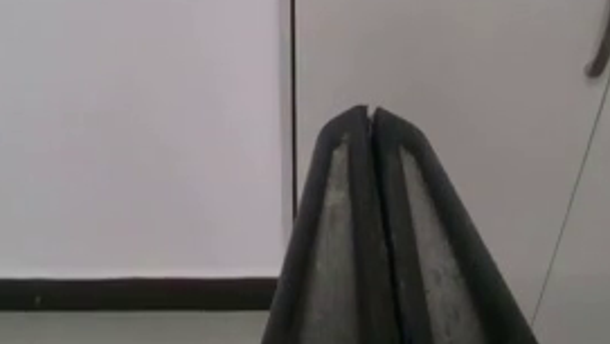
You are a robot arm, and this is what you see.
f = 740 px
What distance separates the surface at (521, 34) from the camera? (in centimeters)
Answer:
Maybe 60.3cm.
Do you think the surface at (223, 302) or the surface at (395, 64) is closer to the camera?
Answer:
Pretty sure it's the surface at (395, 64).
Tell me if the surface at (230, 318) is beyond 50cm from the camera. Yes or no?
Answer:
Yes
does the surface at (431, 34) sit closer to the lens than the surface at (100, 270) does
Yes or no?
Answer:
Yes
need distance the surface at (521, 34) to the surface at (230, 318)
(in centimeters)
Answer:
83.5cm or so.
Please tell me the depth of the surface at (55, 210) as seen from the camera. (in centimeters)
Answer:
I'd estimate 114.8cm.
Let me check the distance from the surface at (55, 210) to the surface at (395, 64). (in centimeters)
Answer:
Somewhere around 72.5cm.
